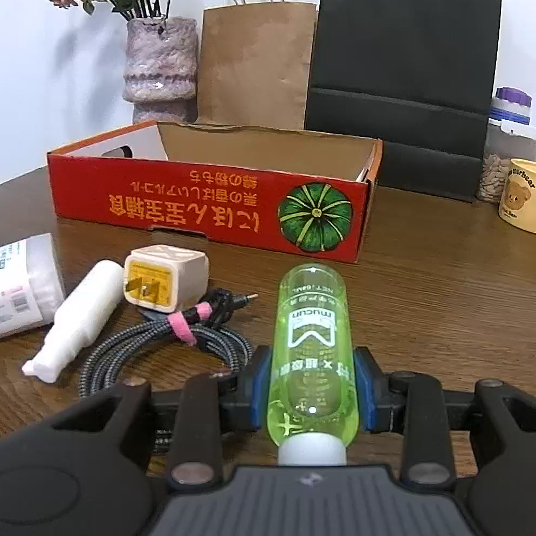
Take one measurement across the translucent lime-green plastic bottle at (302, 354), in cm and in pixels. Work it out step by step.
True size ≈ 2.6 cm
Edges: (272, 355), (352, 354)
Size in the image = √((352 - 272)² + (355 - 354)²) = 80 px
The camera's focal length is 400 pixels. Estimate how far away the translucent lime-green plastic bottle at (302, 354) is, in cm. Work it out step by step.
Depth = focal length × true size / size in the image = 400 × 2.6 / 80 = 13.0 cm
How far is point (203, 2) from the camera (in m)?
0.61
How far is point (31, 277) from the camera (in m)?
0.19
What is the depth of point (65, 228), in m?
0.35
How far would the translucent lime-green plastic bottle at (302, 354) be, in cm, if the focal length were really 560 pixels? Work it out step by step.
Depth = focal length × true size / size in the image = 560 × 2.6 / 80 = 18.2 cm
